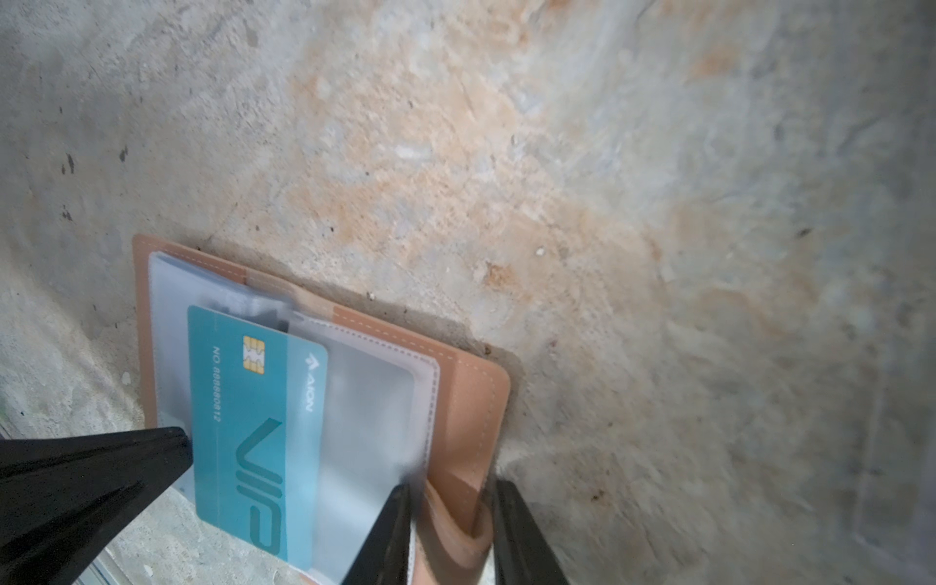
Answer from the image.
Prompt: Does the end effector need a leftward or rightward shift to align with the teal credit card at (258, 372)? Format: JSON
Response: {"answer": "left"}

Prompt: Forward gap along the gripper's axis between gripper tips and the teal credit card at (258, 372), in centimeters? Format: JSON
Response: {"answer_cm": 3.2}

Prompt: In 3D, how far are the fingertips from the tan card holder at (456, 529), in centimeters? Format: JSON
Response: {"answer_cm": 0.9}

